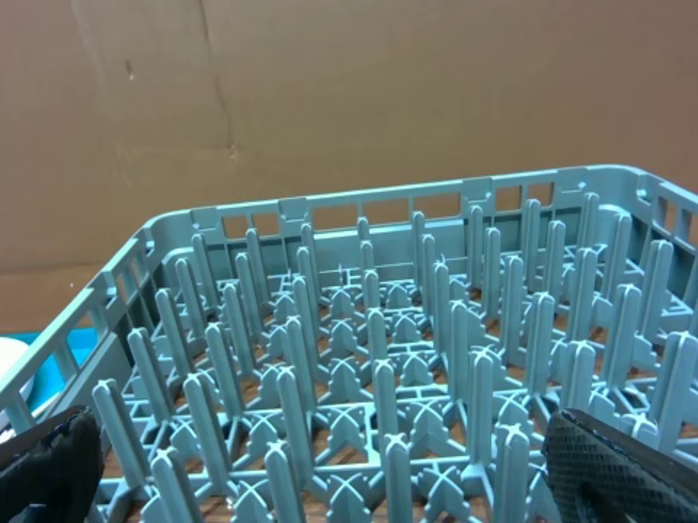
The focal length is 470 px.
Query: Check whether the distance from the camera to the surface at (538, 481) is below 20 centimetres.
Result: No.
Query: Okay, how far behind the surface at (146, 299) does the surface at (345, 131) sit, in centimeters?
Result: 14.0 centimetres.
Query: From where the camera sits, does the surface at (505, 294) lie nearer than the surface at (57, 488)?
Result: No.
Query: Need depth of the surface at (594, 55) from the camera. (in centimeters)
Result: 53.7 centimetres.
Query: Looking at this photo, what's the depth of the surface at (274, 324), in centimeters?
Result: 44.8 centimetres.
